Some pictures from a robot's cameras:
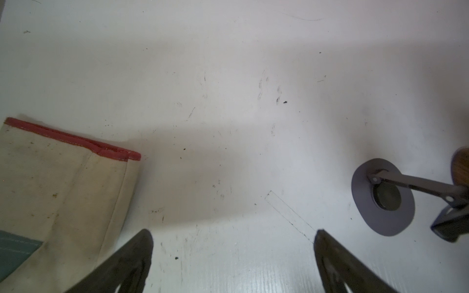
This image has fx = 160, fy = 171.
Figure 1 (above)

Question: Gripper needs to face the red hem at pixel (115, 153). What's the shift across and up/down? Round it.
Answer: Left 11 cm / up 1 cm.

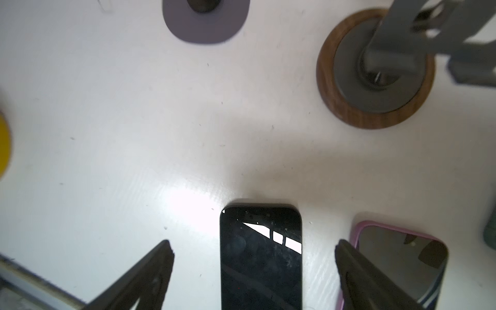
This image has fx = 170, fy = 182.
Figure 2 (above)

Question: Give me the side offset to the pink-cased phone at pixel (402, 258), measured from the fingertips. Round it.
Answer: Right 12 cm.

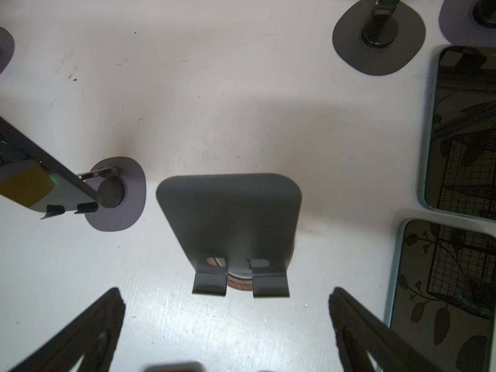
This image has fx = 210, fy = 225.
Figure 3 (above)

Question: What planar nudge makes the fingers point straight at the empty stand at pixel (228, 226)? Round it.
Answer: Right 0 cm / up 2 cm.

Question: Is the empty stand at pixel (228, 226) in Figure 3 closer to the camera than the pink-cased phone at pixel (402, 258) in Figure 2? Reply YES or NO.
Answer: YES.

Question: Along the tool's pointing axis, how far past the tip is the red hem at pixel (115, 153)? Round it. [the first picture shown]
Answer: 7 cm.

